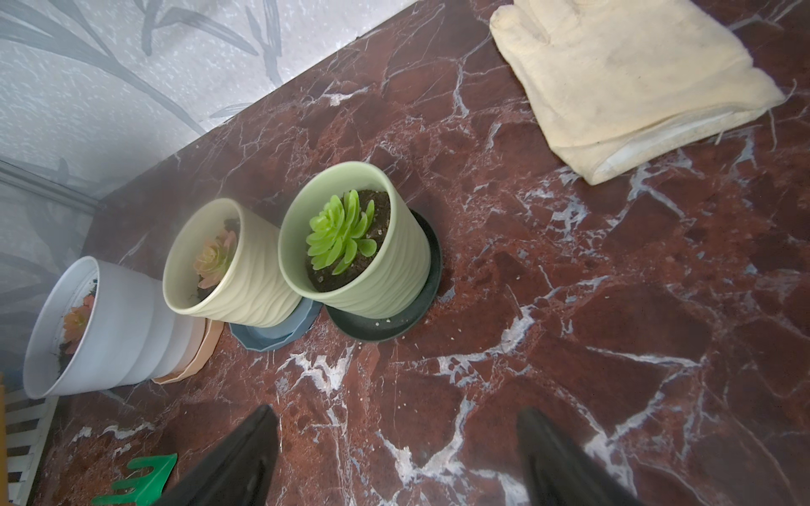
Question for the scene: gripper goes 7 cm ahead in its facing direction — is the blue saucer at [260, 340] still beyond it? -> Yes.
In the left-right direction, how far is the blue saucer from the fingers (centimetres)? Tell me briefly. -> About 15.2 cm left, I think.
How much should the end effector move right or left, up or down, and forward or back to get to the cream glove (centimetres)? Use a full sentence. -> Move the gripper 20.3 cm right, 10.6 cm up and 21.8 cm forward.
